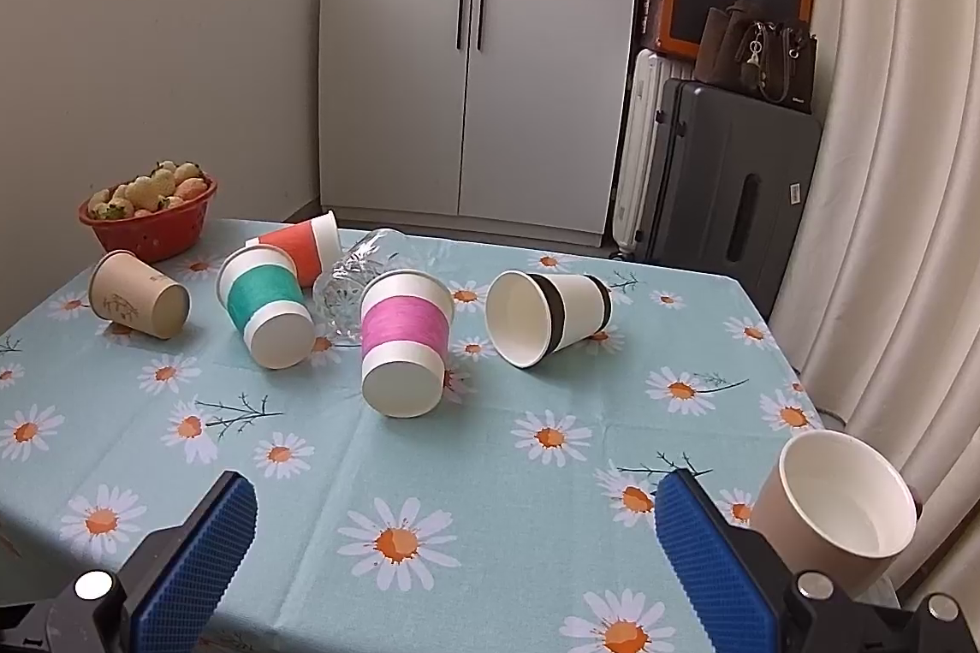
In a horizontally flipped print of this photo, which half, left or right, should you tell a friend to check for the beige cup at (127,291)?
Right

Which way must the camera pan, right or left, for the beige cup at (127,291) to arrive at the middle of the frame?
Left

